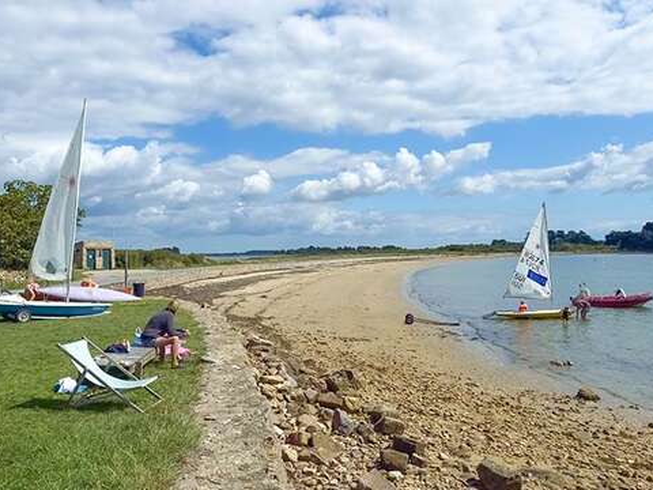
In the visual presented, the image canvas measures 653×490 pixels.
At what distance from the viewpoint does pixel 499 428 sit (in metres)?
12.4

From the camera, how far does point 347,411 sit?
1165 cm

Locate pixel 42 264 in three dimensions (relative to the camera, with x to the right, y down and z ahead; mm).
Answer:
(-7842, 547, 20540)

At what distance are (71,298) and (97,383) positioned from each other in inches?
606

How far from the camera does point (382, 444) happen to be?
989 cm

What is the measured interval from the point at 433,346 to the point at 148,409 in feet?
51.3

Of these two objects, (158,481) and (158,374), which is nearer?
(158,481)

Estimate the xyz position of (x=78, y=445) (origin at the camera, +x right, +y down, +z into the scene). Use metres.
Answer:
(-2.54, 2.06, 7.60)

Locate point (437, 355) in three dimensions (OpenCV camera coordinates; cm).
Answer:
(330, 329, 2181)

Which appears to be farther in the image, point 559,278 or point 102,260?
point 559,278

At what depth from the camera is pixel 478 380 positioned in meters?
17.9

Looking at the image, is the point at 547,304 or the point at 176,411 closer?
the point at 176,411

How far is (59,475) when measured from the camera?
264 inches

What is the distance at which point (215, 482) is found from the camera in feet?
22.9

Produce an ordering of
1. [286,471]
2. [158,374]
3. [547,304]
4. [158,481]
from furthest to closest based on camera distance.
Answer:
[547,304] → [158,374] → [286,471] → [158,481]

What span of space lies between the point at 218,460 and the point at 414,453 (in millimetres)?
2768

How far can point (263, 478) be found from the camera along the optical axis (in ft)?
23.7

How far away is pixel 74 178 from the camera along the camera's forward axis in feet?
65.0

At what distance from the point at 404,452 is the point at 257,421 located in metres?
1.88

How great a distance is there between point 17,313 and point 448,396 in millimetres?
12502

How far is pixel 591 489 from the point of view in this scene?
365 inches

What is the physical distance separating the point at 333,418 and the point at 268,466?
3293 millimetres

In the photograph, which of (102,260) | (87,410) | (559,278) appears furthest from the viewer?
(559,278)
